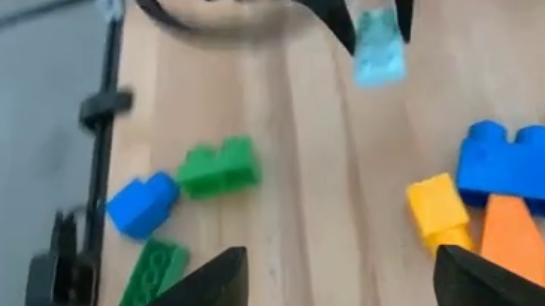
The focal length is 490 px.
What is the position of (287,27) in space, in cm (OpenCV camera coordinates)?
(1.5, -12.0, 47.4)

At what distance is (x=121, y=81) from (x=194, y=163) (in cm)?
17.0

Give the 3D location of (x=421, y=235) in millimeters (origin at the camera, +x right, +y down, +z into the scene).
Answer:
(101, 56, 320)

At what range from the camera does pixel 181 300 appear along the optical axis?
7.6 cm

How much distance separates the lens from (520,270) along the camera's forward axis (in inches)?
11.08

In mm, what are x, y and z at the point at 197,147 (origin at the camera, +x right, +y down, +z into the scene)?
(-62, -5, 409)

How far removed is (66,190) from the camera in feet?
5.207

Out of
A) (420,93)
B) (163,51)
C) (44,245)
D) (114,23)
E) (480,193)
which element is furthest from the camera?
(44,245)

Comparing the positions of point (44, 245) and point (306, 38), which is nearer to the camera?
point (306, 38)

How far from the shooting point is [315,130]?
0.410 m

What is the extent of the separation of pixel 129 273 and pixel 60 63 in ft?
5.580

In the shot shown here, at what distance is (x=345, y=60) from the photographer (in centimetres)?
43.4

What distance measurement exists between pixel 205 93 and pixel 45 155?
4.650 feet

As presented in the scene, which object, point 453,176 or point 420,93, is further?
point 420,93

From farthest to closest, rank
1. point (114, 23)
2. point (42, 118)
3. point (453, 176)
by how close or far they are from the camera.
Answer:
point (42, 118) > point (114, 23) > point (453, 176)

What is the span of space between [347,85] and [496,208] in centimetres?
17.0

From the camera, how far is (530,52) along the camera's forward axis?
37.9 cm

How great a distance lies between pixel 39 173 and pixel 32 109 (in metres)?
0.299

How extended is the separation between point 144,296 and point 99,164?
15.7cm

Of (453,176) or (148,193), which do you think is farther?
(148,193)

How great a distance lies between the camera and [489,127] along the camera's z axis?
334 mm

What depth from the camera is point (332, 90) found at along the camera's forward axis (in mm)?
424

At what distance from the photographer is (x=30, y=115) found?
1.807 metres
